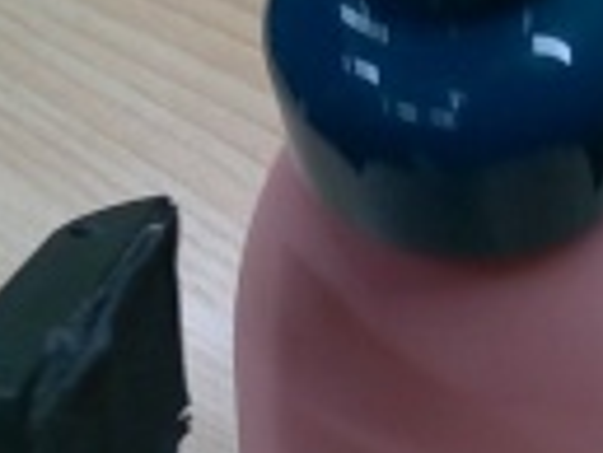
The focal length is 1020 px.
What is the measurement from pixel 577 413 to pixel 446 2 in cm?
4.7

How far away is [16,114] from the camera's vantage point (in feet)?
0.915

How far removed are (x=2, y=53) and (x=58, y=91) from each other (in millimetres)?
26

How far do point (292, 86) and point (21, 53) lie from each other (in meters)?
0.219

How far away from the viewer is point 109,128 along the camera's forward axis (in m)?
0.269

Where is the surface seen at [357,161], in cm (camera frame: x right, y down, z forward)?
(0.5, -0.6, 8.8)

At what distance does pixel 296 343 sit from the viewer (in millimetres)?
112

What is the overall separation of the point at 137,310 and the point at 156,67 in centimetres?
19.8

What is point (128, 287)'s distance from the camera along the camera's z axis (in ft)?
0.284

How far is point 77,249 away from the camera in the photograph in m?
0.092

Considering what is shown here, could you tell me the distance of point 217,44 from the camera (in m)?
0.279

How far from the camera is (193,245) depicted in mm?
241

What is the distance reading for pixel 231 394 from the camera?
0.217 m

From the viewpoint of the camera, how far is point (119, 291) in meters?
0.085

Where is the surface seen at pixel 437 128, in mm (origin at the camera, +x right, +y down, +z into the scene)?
(11, -8, 83)

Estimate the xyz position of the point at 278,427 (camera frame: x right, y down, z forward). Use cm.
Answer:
(-0.2, 2.1, 10.9)
